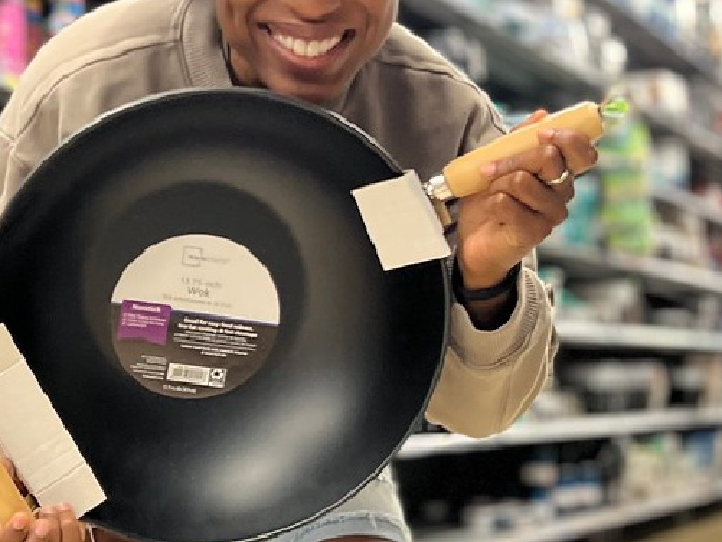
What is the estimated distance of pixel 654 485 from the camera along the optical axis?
571 centimetres

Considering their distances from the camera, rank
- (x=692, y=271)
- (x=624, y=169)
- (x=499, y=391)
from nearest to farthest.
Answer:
(x=499, y=391) → (x=624, y=169) → (x=692, y=271)

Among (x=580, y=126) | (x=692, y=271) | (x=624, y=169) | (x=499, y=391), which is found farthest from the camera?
(x=692, y=271)

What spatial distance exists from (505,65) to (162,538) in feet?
13.7

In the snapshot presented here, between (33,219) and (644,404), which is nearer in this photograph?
(33,219)

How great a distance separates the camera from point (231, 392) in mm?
1045

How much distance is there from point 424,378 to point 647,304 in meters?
5.93

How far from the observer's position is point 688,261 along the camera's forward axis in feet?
20.5

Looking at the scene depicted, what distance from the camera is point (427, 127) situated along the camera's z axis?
1218mm

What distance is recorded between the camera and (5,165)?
1.12m

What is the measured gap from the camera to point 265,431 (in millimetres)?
1053

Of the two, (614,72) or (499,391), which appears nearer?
(499,391)

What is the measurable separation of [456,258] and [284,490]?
244 millimetres

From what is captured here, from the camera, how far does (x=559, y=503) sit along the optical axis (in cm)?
494

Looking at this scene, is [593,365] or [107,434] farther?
[593,365]

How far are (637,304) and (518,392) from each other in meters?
4.54

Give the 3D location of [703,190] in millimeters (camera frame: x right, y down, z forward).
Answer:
(1773, -421, 6851)

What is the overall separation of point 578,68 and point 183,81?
13.0 feet

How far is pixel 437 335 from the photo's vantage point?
1.06 m

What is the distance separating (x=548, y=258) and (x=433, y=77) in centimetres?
364

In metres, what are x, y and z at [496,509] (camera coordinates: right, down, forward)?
(0.46, 0.82, 4.47)

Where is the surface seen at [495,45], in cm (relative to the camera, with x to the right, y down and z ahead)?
(48, -81, 460)

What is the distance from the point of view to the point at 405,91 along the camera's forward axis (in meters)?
1.23
